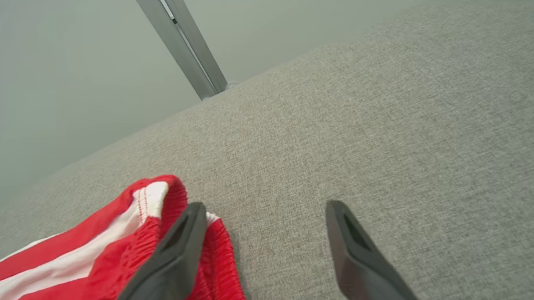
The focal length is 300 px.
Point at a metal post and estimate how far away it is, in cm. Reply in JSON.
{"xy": [175, 28], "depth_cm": 53.4}
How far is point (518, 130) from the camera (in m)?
0.155
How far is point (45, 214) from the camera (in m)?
0.300
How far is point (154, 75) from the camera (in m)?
0.581
